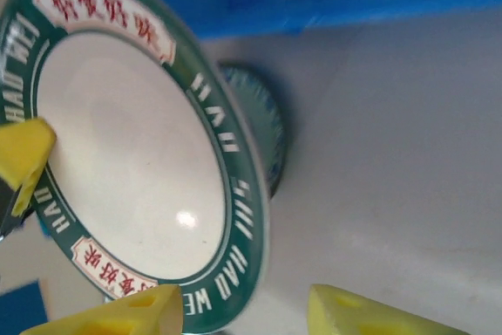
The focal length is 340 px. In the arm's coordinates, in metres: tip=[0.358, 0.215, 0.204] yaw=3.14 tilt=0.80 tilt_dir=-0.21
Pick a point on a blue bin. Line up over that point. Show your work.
Blue bin: pixel (220, 2)
Going straight down, the gripper lands at: (451, 167)
Gap right in the image ≈ -0.206 m
Gap up in the image ≈ 0.118 m
Image right, in the arm's axes = (cos(yaw), sin(yaw)) = (cos(3.14), sin(3.14)) = (-1.000, 0.002)
Image up, in the arm's axes = (-sin(yaw), cos(yaw)) = (-0.002, -1.000)
Move = gap right × image right + gap up × image up = -0.206 × (-1.000, 0.002) + 0.118 × (-0.002, -1.000) = (0.206, -0.118) m
Goal = tip + move = (0.358, 0.215) + (0.206, -0.118) = (0.564, 0.097) m
Length of the move = √(0.206² + (-0.118)²) = 0.237 m
Already lined up (within 0.02 m)? 0.237 ≥ 0.02, so no
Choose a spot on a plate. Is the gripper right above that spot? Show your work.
Plate: pixel (150, 195)
Going straight down, the gripper lands at: (451, 167)
Gap right in the image ≈ -0.091 m
Gap up in the image ≈ 0.000 m
Image right, in the arm's axes = (cos(yaw), sin(yaw)) = (cos(3.14), sin(3.14)) = (-1.000, 0.002)
Image up, in the arm's axes = (-sin(yaw), cos(yaw)) = (-0.002, -1.000)
Move = gap right × image right + gap up × image up = -0.091 × (-1.000, 0.002) + 0.000 × (-0.002, -1.000) = (0.091, 0.000) m
Goal = tip + move = (0.358, 0.215) + (0.091, 0.000) = (0.449, 0.215) m
Length of the move = √(0.091² + 0.000²) = 0.091 m
Lined up (within 0.02 m)? 0.091 ≥ 0.02, so no
